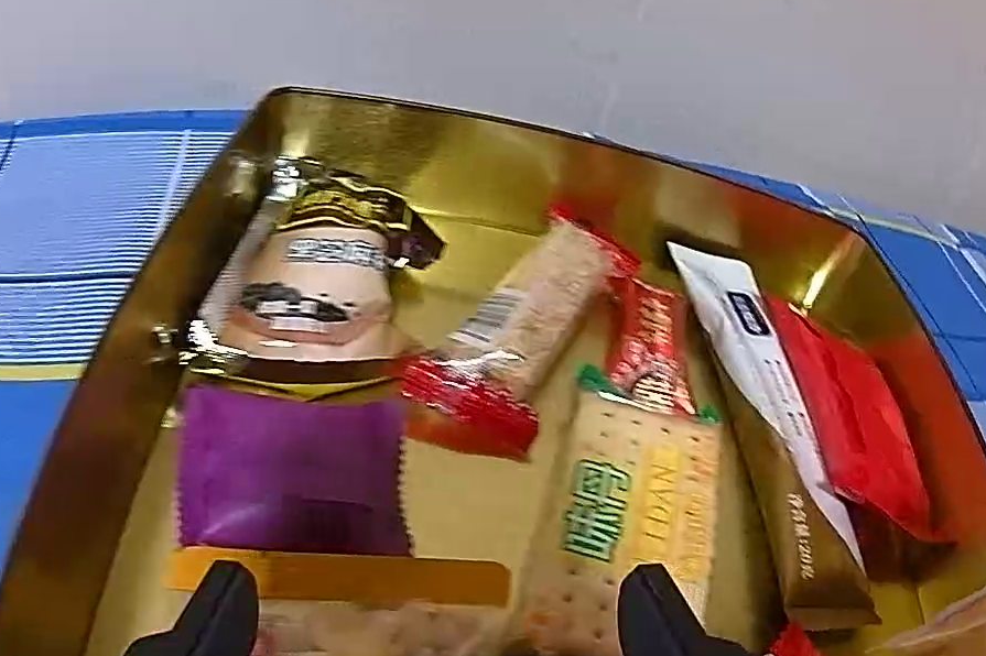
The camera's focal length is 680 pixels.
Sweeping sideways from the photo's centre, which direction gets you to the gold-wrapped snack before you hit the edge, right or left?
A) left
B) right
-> A) left
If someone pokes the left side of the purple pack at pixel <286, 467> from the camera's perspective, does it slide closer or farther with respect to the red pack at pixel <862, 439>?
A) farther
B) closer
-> B) closer
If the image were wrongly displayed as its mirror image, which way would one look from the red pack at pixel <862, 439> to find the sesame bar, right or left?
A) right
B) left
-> A) right
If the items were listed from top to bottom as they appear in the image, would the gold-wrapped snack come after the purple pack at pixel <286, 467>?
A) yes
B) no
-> B) no
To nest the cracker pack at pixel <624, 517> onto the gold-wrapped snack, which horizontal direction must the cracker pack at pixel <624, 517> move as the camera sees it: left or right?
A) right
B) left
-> B) left
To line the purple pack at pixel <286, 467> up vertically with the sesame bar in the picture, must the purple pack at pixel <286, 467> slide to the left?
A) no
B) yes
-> A) no
